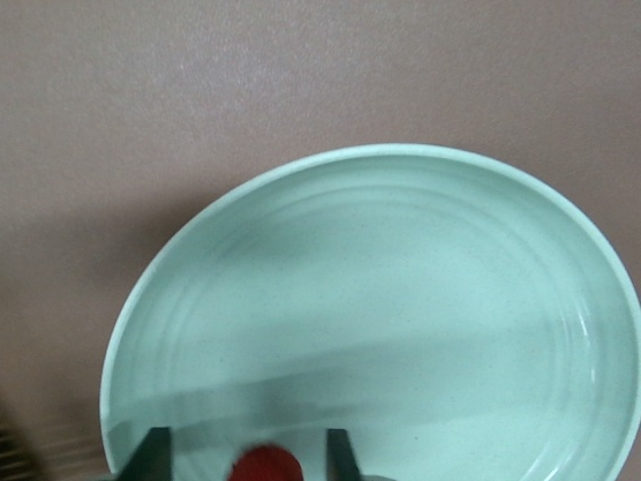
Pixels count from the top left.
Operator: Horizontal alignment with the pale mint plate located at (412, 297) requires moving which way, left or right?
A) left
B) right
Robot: B
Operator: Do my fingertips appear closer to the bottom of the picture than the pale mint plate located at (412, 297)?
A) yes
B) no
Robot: A
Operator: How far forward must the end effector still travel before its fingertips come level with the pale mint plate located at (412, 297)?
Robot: 1.1 cm
